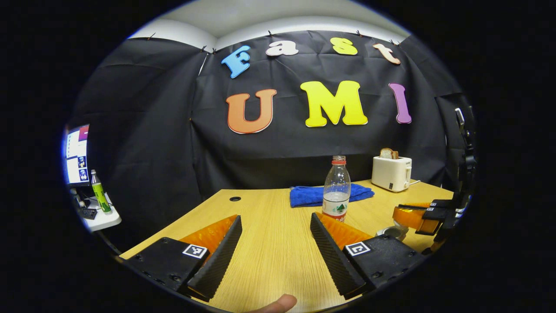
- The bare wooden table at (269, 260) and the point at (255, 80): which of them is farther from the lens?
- The point at (255, 80).
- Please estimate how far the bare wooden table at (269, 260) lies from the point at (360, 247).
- Just about 20.5 cm.
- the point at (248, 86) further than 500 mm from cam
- Yes.
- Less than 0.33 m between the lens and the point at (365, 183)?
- No.
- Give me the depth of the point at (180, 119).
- 61.1 cm.
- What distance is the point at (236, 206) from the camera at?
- About 46.2 cm.
